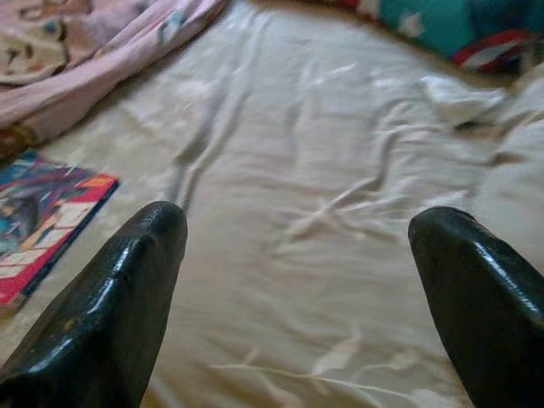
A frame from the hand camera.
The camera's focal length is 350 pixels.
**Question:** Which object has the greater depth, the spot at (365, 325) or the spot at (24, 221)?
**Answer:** the spot at (24, 221)

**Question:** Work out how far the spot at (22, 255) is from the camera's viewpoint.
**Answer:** 41.0cm

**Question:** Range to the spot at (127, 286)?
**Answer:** 6.3cm

